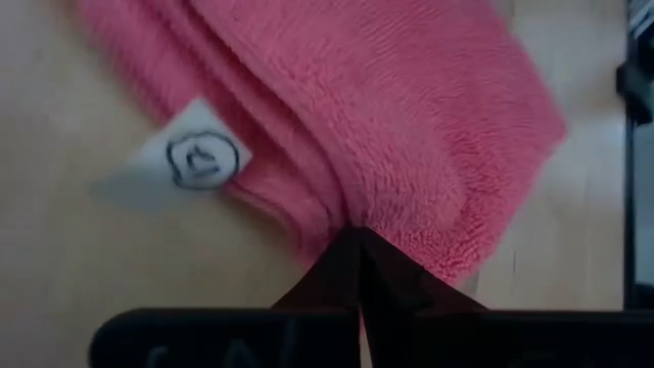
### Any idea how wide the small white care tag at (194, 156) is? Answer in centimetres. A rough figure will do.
From the image, the width of the small white care tag at (194, 156) is estimated at 2 centimetres.

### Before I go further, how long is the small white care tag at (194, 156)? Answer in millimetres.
The span of the small white care tag at (194, 156) along its longest direction is 35 millimetres.

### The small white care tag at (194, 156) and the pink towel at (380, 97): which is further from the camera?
Between the small white care tag at (194, 156) and the pink towel at (380, 97), the greater distance from the camera belongs to the pink towel.

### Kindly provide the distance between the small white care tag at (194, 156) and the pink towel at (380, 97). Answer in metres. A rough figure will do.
From the small white care tag at (194, 156) to the pink towel at (380, 97) it is 0.07 metres.

